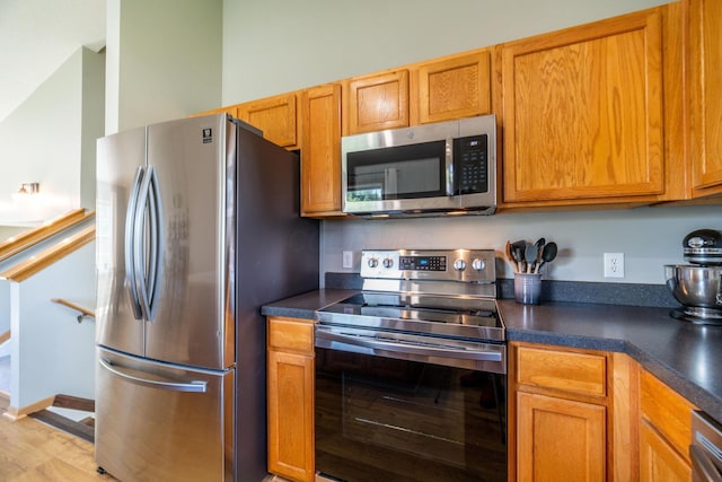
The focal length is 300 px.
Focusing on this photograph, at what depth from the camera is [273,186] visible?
1.65 meters

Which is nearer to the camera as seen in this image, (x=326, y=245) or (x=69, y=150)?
(x=326, y=245)

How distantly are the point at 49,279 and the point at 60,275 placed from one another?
84 mm

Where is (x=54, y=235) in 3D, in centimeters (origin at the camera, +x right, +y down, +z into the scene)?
(-295, -5, 292)

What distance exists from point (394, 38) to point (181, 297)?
2010 millimetres

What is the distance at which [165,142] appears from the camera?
1.44 m

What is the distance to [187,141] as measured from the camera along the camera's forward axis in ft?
4.61

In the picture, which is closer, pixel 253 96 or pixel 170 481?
pixel 170 481

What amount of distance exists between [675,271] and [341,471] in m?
1.64

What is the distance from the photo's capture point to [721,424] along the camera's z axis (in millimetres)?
645

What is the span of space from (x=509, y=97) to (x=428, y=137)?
41 centimetres

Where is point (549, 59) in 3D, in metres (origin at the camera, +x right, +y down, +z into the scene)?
(0.85, -0.82, 1.37)

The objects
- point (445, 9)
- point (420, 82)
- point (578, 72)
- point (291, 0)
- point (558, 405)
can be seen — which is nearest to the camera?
point (558, 405)

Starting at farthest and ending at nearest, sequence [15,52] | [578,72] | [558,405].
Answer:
[15,52], [578,72], [558,405]

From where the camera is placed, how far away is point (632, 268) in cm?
151

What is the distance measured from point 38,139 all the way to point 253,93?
352 centimetres

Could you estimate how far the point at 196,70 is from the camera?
242cm

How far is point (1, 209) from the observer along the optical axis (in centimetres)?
444

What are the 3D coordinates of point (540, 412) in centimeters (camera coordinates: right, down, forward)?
(64, 61, 108)

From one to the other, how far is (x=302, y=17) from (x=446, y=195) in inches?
75.6

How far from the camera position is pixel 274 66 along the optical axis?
2.42m

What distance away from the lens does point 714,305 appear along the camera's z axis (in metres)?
1.15

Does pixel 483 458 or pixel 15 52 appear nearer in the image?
pixel 483 458
